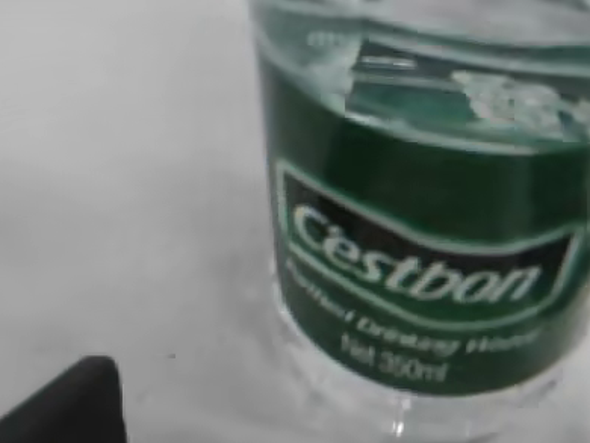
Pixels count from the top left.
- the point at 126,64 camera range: 20 centimeters.
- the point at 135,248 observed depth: 16 centimeters.
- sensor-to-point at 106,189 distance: 17 centimeters.
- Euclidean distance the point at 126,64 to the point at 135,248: 7 centimeters.
